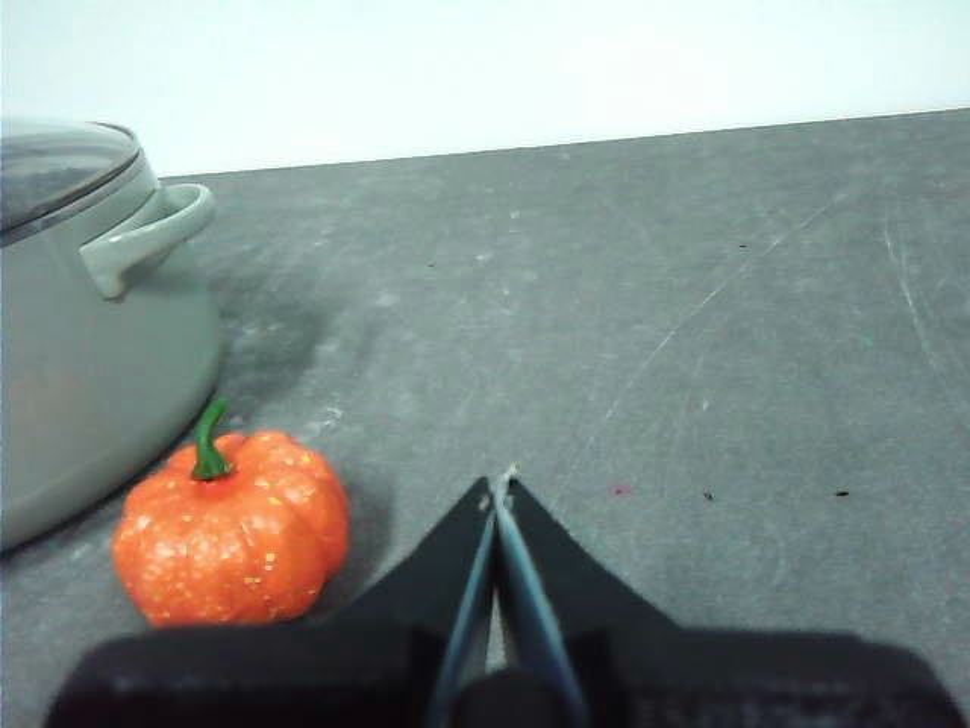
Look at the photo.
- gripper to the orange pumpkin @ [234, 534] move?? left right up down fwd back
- 0.090 meters to the left / 0.068 meters down / 0.083 meters forward
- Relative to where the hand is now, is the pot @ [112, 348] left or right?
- left
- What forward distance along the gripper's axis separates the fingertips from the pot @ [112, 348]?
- approx. 0.164 meters
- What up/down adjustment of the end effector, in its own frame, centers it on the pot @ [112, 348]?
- 0.029 meters down
